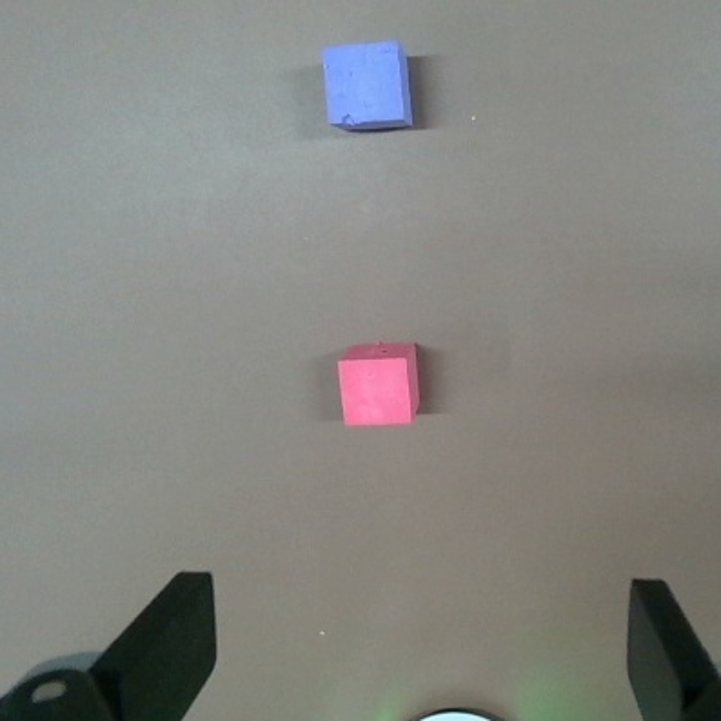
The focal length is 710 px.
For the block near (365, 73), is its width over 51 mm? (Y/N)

Y

